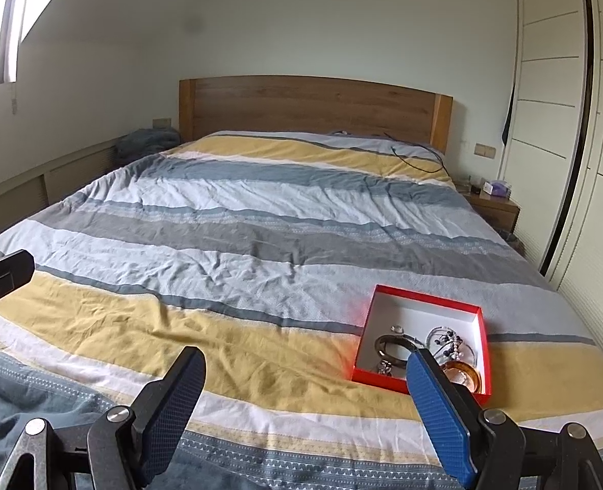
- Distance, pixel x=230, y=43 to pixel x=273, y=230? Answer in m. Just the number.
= 1.71
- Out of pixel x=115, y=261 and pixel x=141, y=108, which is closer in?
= pixel x=115, y=261
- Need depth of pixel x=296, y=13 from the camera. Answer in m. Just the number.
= 1.67
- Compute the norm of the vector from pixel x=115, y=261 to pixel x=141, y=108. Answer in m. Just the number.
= 1.95
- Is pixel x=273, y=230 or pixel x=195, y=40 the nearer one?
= pixel x=273, y=230
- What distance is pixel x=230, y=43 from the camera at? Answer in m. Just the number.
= 1.79
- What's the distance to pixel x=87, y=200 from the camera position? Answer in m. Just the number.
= 0.96
